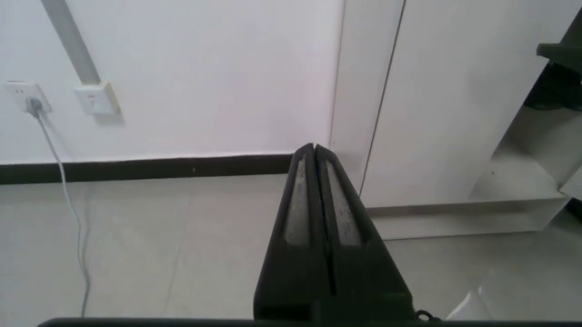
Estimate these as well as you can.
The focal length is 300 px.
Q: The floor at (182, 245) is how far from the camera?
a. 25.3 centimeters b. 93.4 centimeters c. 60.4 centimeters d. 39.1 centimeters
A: c.
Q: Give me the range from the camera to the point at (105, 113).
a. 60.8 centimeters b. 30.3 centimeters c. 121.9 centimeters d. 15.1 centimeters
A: a.
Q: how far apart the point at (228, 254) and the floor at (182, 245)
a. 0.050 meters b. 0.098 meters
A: b.
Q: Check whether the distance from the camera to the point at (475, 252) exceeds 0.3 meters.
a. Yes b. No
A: a.
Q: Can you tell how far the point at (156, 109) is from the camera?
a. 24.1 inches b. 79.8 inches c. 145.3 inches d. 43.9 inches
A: a.
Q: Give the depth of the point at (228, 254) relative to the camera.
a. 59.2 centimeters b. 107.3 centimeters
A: a.
